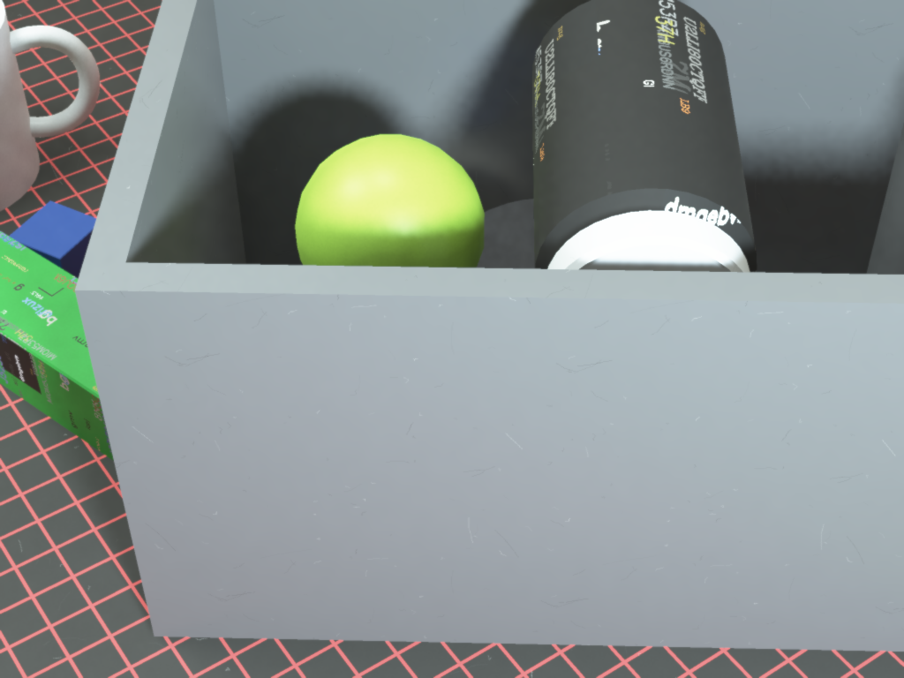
As the crow flies, the mug at pixel (x=14, y=106) to the jar at pixel (x=636, y=144) is 361 mm.
Looking at the mug at pixel (x=14, y=106) and the jar at pixel (x=636, y=144), the one further back is the mug.
The z-distance from the camera to the surface at (x=359, y=381) is 467 mm.
